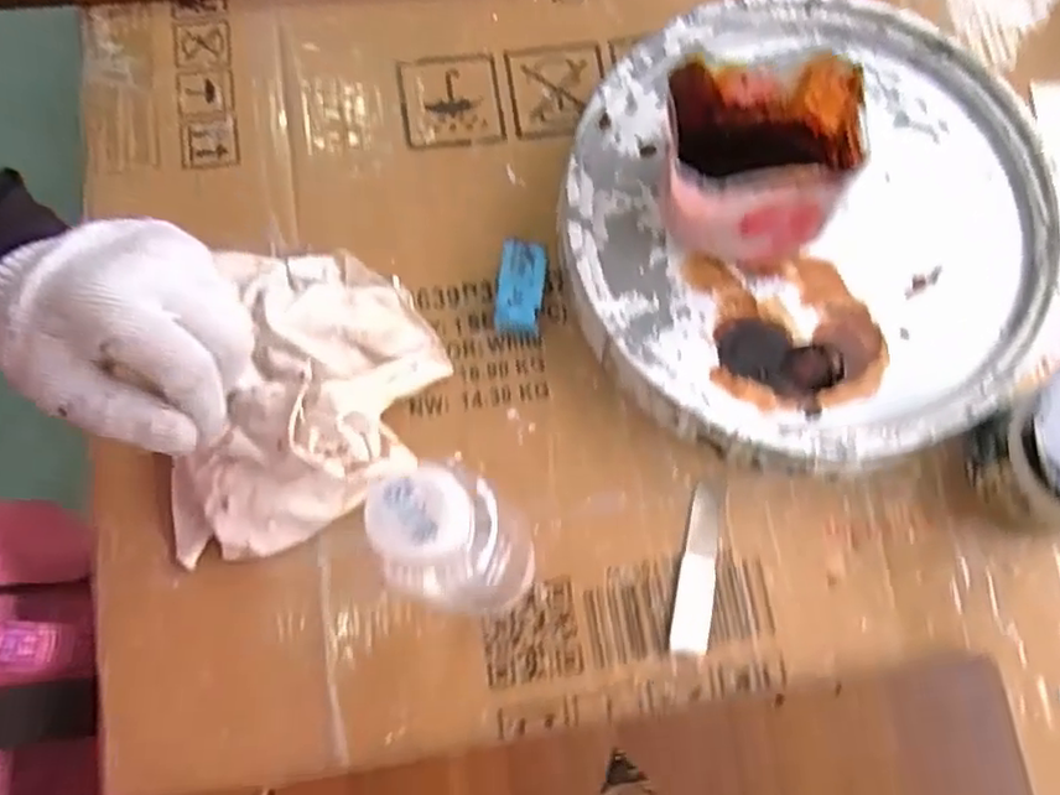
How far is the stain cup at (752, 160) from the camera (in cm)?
43.8
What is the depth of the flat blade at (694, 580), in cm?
45.1
